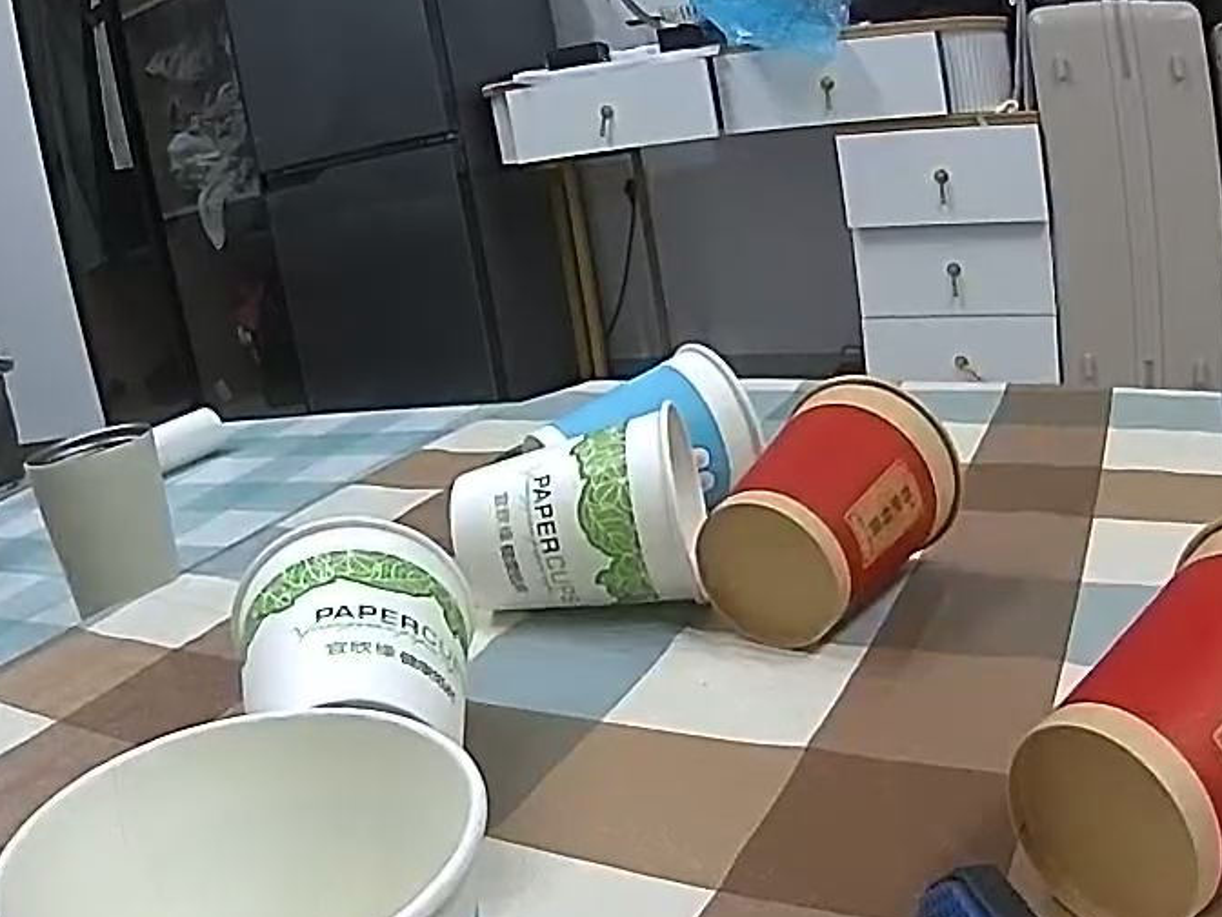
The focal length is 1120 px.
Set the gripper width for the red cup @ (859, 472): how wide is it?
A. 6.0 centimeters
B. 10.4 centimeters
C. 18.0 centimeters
A
